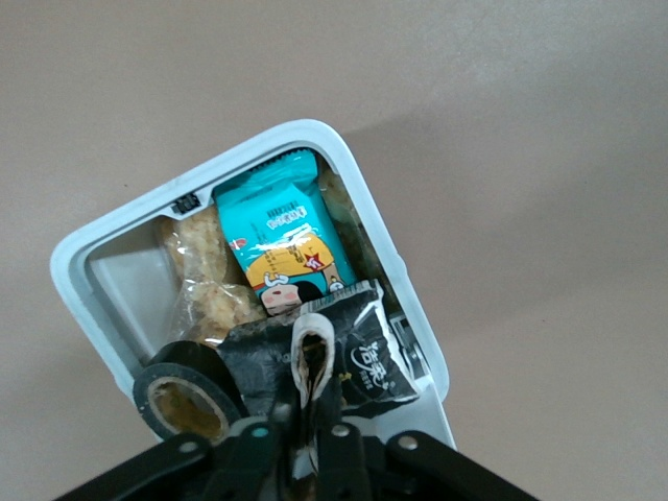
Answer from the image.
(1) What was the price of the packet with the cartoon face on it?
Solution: The price of the packet cannot be determined from the photo.
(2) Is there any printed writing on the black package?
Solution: Yes, in white.
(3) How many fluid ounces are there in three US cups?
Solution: Three US cups contain 24 US fluid ounces.
(4) Tell me the distance from the camera to the crumpled black wrapper at (360, 355). Measure in cm.
Solution: The depth is 15.9 centimetres.
(5) Tell me how far into the scene the teal snack packet at (280, 245) sits, measured from the camera. Measure in cm.
Solution: The camera is 18.6 centimetres from the teal snack packet at (280, 245).
(6) Can you measure point (439, 135) to point (102, 144)? Measure in cm.
Solution: About 24.2 centimetres apart.
(7) Taking 59 centimetres as the threshold, is point (102, 144) beyond it from the camera? Write 1 for yes and 0 for no.
Solution: 0
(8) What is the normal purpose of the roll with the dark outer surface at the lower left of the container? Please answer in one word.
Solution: Taping
